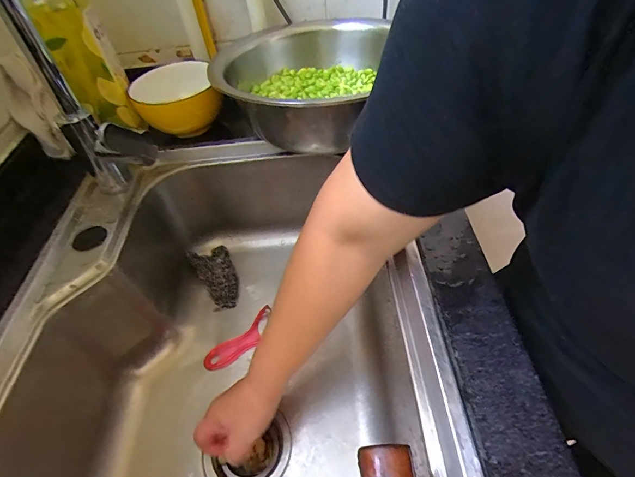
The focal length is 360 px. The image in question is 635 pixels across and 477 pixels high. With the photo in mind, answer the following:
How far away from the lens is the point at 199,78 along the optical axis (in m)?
0.601

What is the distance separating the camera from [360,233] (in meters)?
0.319

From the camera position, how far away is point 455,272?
1.193 ft

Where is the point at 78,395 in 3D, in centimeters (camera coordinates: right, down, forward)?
(-28.5, 18.6, 43.0)

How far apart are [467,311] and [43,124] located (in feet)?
2.051

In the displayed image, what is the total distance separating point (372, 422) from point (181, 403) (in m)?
0.251

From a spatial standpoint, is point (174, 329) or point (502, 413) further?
point (174, 329)

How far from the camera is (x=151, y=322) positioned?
503 millimetres

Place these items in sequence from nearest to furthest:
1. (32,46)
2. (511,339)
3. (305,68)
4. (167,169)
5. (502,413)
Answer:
(502,413), (511,339), (32,46), (167,169), (305,68)

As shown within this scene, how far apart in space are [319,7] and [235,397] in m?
0.599

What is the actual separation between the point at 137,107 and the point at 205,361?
1.210 ft

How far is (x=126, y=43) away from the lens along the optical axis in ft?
2.213

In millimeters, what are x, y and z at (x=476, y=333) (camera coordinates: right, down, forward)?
(141, 84, 320)

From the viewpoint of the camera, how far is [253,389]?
0.392m

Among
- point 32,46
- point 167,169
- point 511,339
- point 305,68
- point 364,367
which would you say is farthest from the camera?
point 305,68

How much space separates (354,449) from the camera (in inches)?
17.08

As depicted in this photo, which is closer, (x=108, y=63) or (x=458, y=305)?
(x=458, y=305)

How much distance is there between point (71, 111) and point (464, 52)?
43.2cm

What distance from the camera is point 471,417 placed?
276 millimetres

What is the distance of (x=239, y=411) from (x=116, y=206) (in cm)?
30.7

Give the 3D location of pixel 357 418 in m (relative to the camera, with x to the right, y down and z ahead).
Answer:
(0.050, 0.225, 0.453)

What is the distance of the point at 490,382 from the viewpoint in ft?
0.955

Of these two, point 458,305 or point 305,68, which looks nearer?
point 458,305
